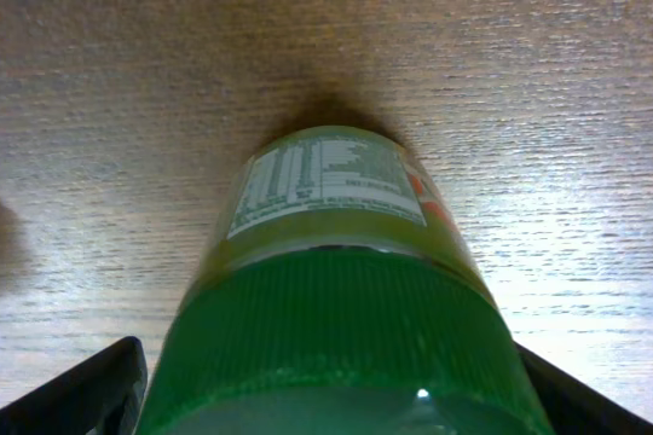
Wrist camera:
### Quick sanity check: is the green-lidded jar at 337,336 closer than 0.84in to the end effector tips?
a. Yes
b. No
b.

